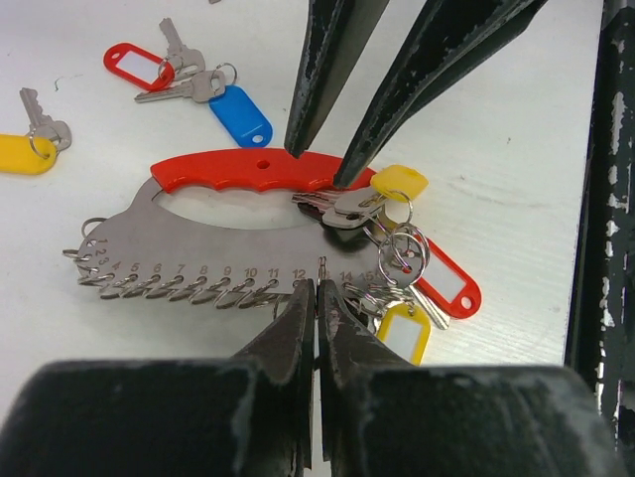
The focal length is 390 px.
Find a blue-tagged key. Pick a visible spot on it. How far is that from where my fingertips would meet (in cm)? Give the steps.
Where the fingertips would meet: pixel (317, 287), depth ~ 14.9 cm
Blue-tagged key: pixel (234, 108), depth ~ 22.1 cm
Forward = object depth - fingertip depth = 22.1 - 14.9 = 7.2 cm
Right of the fingertips ~ -4.9 cm
Down from the fingertips ~ -9.3 cm
Straight-line distance = sqrt(forward**2 + right**2 + down**2) = sqrt(7.2**2 + (-4.9)**2 + (-9.3)**2) = 12.7 cm
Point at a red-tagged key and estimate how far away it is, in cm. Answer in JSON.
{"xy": [126, 60], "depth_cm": 23.3}
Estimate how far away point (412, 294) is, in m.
0.183
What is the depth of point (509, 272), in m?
0.192
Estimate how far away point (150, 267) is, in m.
0.163
